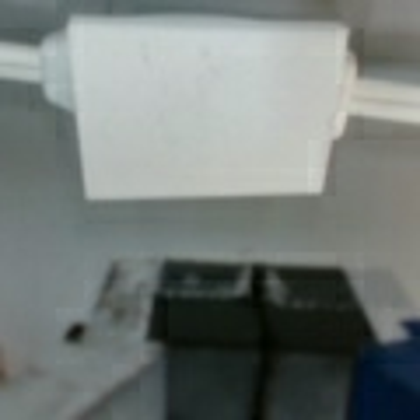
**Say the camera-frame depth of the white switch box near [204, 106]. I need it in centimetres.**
About 8.9 centimetres from the camera.

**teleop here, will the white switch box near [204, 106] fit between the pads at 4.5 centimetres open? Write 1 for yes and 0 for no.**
1

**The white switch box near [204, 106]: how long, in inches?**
I'd say 2.1 inches.

